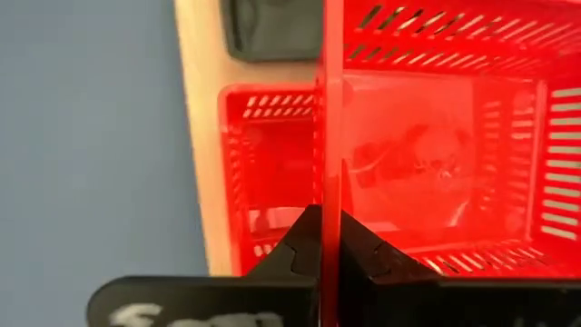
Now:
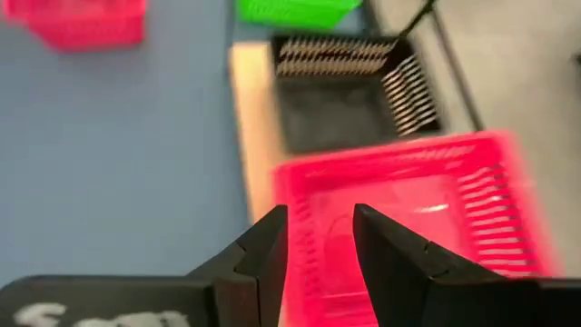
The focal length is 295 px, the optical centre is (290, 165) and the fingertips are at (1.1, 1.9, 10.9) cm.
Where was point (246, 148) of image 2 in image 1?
[187, 61]
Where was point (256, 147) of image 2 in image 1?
[201, 54]
